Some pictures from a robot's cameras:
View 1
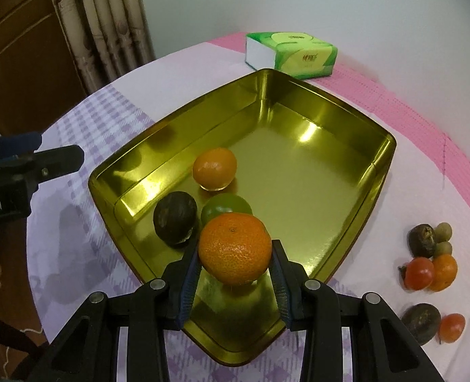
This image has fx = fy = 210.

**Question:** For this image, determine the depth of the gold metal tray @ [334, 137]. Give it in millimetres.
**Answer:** Approx. 211 millimeters.

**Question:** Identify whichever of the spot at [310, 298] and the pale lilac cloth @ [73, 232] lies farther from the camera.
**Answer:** The pale lilac cloth @ [73, 232].

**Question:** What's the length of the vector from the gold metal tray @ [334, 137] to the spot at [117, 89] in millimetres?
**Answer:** Approx. 343 millimeters.

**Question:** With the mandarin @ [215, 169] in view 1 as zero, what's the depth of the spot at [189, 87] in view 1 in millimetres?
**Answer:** Approx. 122 millimeters.

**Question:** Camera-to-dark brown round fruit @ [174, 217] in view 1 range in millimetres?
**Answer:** Approx. 136 millimeters.

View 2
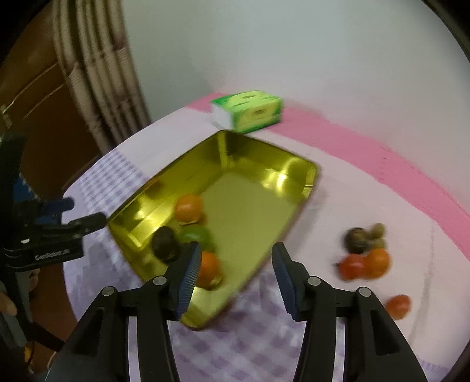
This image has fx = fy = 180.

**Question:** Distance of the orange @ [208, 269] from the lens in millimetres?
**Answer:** Approx. 156 millimeters.

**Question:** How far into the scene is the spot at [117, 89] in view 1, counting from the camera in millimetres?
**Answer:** Approx. 289 millimeters.

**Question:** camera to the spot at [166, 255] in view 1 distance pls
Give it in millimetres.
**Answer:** Approx. 153 millimeters.

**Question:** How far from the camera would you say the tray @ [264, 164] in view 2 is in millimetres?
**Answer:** Approx. 277 millimeters.

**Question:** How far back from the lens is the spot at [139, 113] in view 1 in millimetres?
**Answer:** Approx. 255 millimeters.

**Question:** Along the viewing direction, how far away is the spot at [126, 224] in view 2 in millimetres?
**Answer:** Approx. 204 millimeters.

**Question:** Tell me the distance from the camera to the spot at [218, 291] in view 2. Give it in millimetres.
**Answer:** Approx. 172 millimeters.

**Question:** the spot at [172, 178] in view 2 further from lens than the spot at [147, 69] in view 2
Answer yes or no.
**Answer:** No.

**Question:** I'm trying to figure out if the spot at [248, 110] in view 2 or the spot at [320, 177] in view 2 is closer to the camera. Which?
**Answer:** The spot at [320, 177] in view 2.

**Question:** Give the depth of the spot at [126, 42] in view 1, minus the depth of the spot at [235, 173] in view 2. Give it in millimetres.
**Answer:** 464 millimeters.

